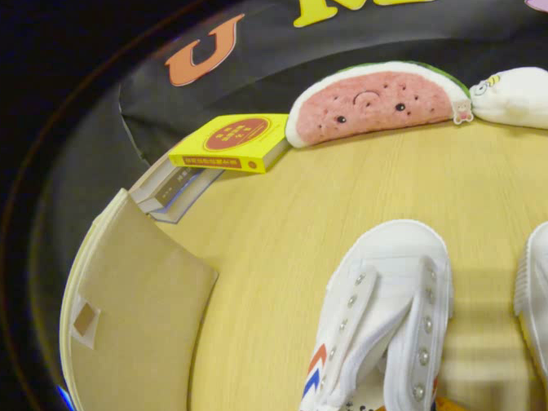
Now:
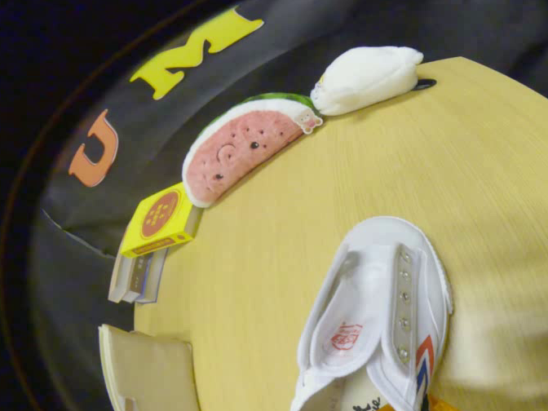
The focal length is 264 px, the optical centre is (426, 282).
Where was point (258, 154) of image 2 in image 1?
[396, 118]
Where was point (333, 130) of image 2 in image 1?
[480, 132]
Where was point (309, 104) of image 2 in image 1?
[468, 97]
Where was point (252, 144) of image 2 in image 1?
[398, 105]
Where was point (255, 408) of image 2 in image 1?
out of view
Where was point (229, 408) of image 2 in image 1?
[240, 398]
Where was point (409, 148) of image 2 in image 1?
out of view
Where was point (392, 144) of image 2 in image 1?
out of view
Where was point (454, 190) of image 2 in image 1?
out of view
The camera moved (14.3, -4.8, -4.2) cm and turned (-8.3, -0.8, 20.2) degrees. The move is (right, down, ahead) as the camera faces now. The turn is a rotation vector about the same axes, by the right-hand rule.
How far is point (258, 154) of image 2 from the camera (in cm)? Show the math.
In image 1: (396, 118)
Lens distortion: too large to triangulate
Estimated depth ≈ 33.0 cm
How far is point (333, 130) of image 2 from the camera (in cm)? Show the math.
In image 1: (480, 132)
Lens distortion: too large to triangulate
Estimated depth ≈ 34.0 cm
